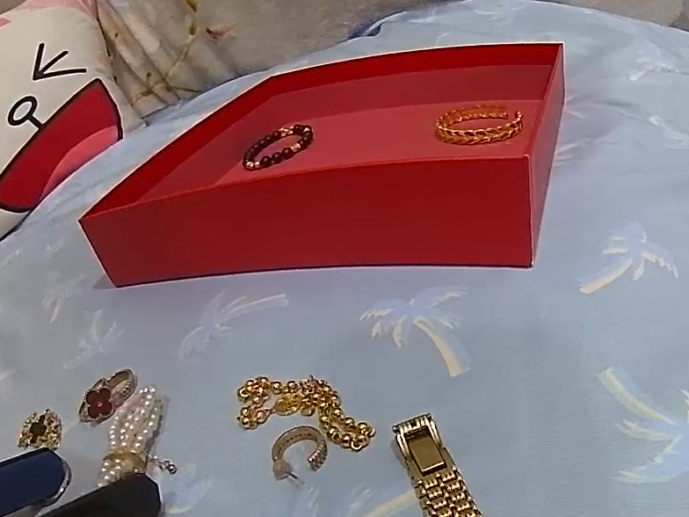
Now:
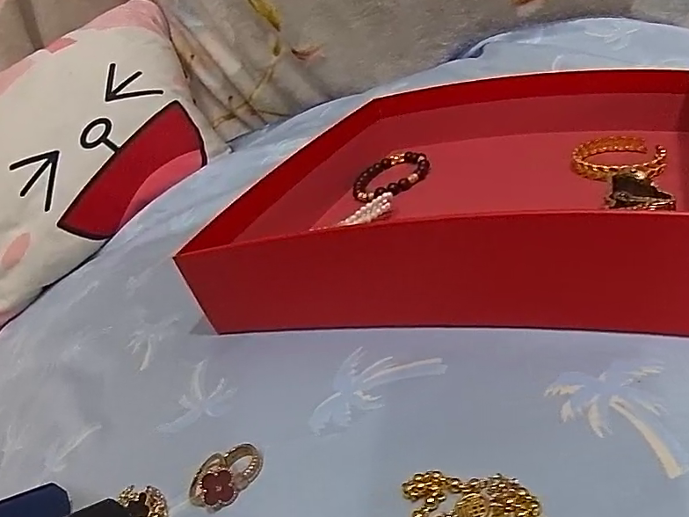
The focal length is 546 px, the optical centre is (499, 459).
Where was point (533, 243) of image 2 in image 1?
[357, 192]
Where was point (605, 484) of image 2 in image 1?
[395, 382]
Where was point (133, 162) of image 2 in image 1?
[55, 137]
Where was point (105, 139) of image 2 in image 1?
[31, 116]
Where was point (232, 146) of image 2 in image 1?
[147, 121]
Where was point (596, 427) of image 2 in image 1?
[397, 340]
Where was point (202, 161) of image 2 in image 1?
[118, 136]
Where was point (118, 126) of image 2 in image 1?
[43, 103]
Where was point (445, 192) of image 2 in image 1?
[320, 159]
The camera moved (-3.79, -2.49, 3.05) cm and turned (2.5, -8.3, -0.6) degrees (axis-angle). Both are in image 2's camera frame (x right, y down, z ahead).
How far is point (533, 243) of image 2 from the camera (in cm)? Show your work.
In image 1: (357, 192)
Lens distortion: too large to triangulate
Estimated depth ≈ 17.0 cm
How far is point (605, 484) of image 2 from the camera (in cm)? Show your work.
In image 1: (395, 382)
Lens distortion: small
With the camera's turn undone = (395, 382) rotated by (-2.5, 8.3, 0.6) degrees = (476, 407)
Parallax in x = 476 − 605 = -129 px
Pixels from centre = 476 − 499 = -23 px
Depth = (focal length × move right − pixels from centre × move ahead) ÷ parallax = (546 × (-3.79) − (-23) × 3.05) ÷ (-129) = (-2069.34 − (-70.15)) ÷ (-129) = -1999.19 ÷ (-129) = 15.5 cm
